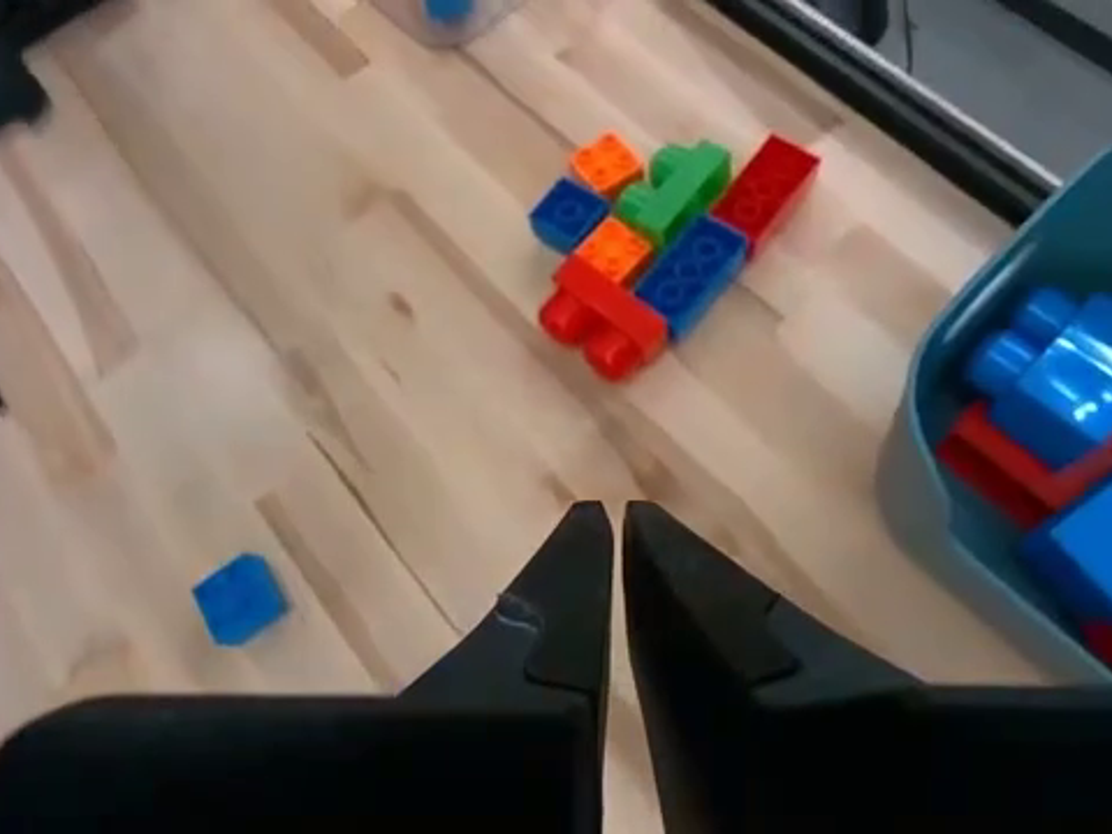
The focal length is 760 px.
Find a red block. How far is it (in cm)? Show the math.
Location: (758, 200)
Endpoints: (739, 173), (788, 212)
Apparent span = √((788 - 739)² + (212 - 173)²) = 63 px
Actual span ≈ 3.5 cm
Distance = focal length · actual span / apparent span = 760 · 3.5 / 63 = 42.2 cm
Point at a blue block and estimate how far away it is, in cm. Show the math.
Location: (239, 594)
Endpoints: (223, 566), (256, 633)
Apparent span = √((256 - 223)² + (633 - 566)²) = 75 px
Actual span ≈ 3.6 cm
Distance = focal length · actual span / apparent span = 760 · 3.6 / 75 = 36.5 cm
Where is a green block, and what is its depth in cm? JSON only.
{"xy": [661, 205], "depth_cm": 39.5}
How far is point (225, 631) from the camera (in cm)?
35.4
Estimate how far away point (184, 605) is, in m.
0.381
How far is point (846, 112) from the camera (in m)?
0.440
